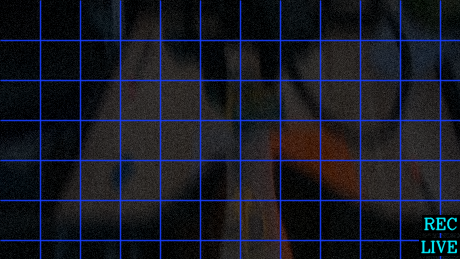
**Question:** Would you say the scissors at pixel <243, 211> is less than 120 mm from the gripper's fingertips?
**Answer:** No

